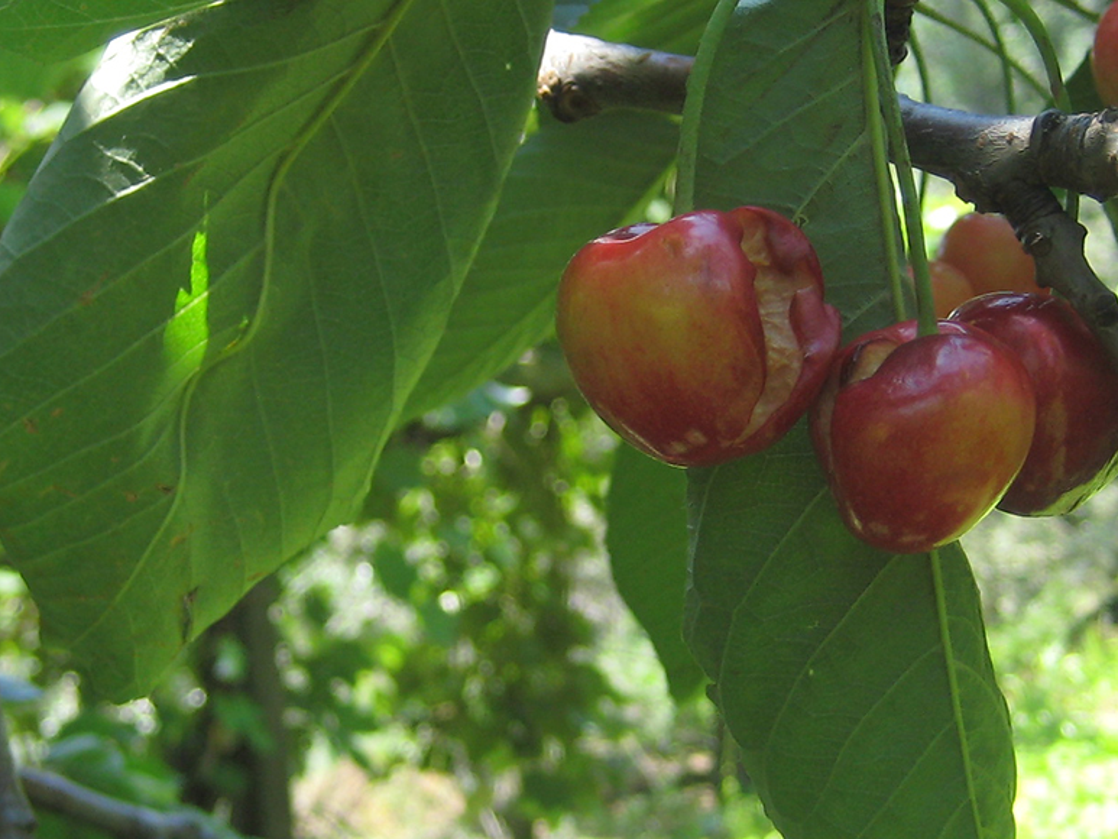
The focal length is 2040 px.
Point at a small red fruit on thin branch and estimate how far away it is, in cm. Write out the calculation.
Pixel: (697, 331)
Edge pixels: (561, 340), (842, 323)
Span in the image = √((842 - 561)² + (340 - 323)²) = 282 px
True span ≈ 2.5 cm
Distance from the camera = focal length · true span / span in the image = 2040 · 2.5 / 282 = 18.1 cm
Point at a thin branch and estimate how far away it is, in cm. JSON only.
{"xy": [926, 129], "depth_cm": 20.1}
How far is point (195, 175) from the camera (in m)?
0.193
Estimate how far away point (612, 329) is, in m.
0.184
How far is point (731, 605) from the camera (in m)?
0.185
